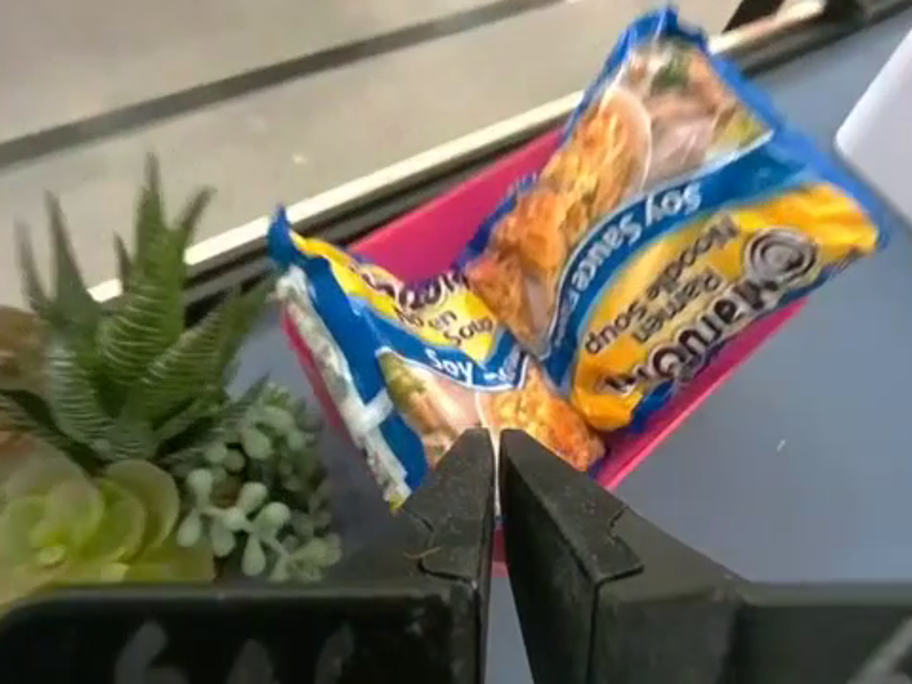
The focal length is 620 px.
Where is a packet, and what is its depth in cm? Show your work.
Location: (686, 219)
Edge pixels: (535, 355), (776, 114)
Apparent span = √((776 - 535)² + (355 - 114)²) = 341 px
Actual span ≈ 12.0 cm
Distance = focal length · actual span / apparent span = 620 · 12.0 / 341 = 21.8 cm
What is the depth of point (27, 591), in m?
0.154
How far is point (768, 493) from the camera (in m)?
0.275
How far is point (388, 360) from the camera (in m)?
0.175
